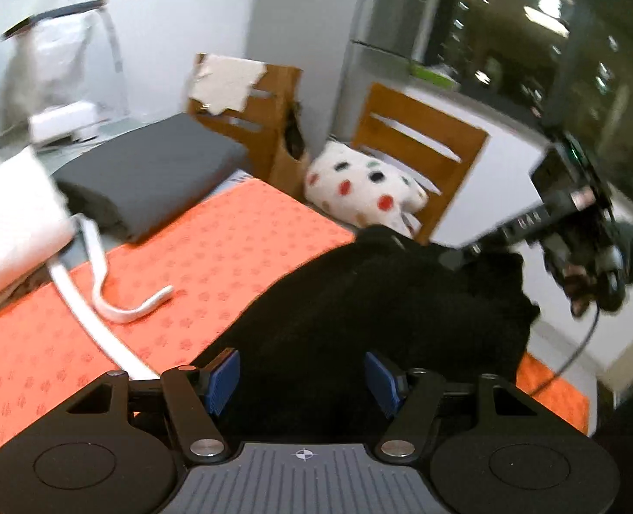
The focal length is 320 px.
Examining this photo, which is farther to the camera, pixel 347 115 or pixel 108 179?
pixel 347 115

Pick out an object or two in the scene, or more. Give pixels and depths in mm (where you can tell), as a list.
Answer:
- polka-dot cushion [361, 190]: 812 mm
- folded grey garment [148, 174]: 350 mm
- loose white strap [92, 320]: 221 mm
- wooden chair [422, 135]: 884 mm
- orange patterned table cover [222, 255]: 329 mm
- black garment [373, 304]

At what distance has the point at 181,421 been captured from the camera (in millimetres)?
65

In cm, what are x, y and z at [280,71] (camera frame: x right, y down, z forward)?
(-10.3, -56.7, 87.3)

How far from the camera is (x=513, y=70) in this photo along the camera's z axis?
115.4cm

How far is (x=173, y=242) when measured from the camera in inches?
12.90

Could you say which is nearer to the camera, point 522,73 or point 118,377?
point 118,377

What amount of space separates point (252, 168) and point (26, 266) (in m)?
0.878

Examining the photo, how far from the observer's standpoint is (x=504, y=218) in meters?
1.431

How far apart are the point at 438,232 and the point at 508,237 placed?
1526mm

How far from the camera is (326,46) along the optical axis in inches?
39.12

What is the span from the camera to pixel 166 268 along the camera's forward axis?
29.7 cm

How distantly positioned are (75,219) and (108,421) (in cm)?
32.5

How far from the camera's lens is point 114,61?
677mm

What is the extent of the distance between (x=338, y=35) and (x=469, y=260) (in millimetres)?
1038

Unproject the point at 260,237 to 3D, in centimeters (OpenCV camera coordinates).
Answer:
(-6.4, -2.3, 36.6)

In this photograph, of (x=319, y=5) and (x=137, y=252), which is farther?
(x=319, y=5)

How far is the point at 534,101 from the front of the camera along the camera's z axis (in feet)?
3.800
